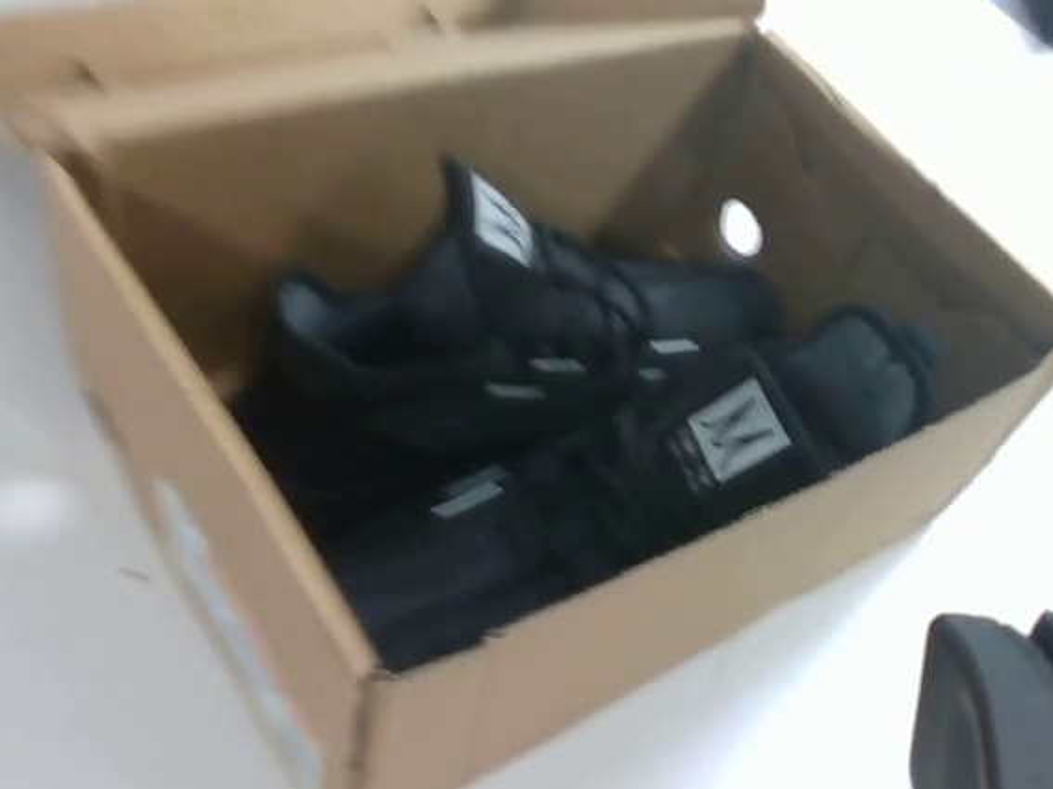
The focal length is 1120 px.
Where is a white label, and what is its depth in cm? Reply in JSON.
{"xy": [740, 431], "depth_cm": 39.0}
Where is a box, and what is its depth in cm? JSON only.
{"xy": [220, 140], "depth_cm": 38.9}
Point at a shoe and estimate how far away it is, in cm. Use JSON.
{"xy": [522, 333], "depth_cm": 42.2}
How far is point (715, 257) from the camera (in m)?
0.556
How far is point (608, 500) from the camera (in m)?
0.422
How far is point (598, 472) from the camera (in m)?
0.427
